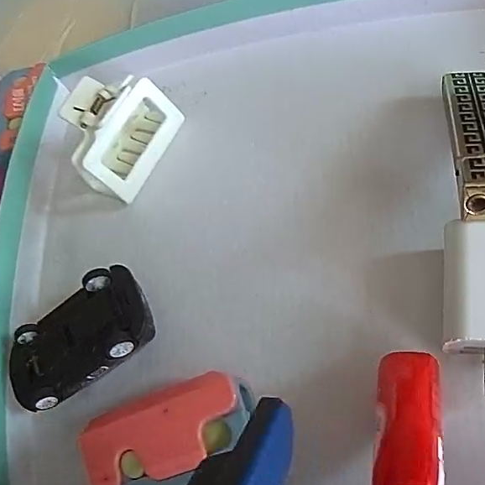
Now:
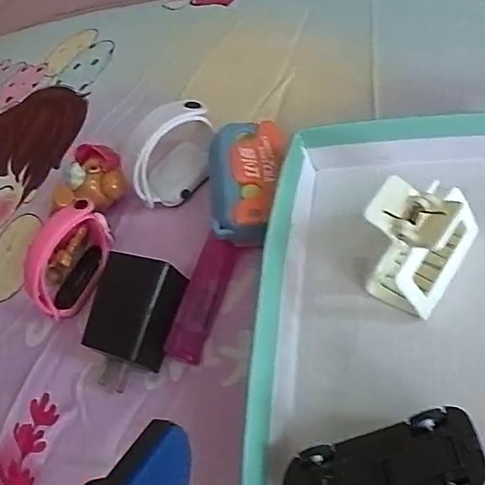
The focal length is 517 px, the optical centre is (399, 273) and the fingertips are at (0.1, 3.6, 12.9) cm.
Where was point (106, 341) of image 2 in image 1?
out of view
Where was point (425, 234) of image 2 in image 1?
[104, 120]
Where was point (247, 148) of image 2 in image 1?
[18, 89]
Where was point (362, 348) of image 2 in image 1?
[85, 239]
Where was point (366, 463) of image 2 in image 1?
[56, 331]
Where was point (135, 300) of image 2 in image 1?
out of view
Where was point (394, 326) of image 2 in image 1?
[109, 214]
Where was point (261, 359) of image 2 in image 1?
out of view
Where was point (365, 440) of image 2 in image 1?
[58, 312]
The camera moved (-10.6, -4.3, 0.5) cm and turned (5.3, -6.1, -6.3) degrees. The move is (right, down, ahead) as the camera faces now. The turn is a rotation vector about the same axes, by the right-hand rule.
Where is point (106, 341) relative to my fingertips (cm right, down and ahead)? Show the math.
In image 1: out of view, so can't triangulate
Estimated depth ≈ 21.6 cm
Right of the camera ≈ -13.9 cm
Down from the camera ≈ 3.2 cm
From the fingertips = (right, down, depth) - fingertips = (-13.9, 3.2, 21.6) - (0.1, 3.6, 12.9) = (-14.0, -0.4, 8.7) cm
Between the fingers? no
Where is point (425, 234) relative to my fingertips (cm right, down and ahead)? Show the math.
In image 1: (104, 120)
Lens distortion: too large to triangulate
Estimated depth ≈ 19.2 cm
Right of the camera = (x - centre x) × depth / focal length = (425 - 399) × 19.2 / 517 = 1.0 cm
Down from the camera = (y - centre y) × depth / focal length = (234 - 273) × 19.2 / 517 = -1.4 cm
From the fingertips = (right, down, depth) - fingertips = (1.0, -1.4, 19.2) - (0.1, 3.6, 12.9) = (0.9, -5.0, 6.3) cm
Between the fingers? no
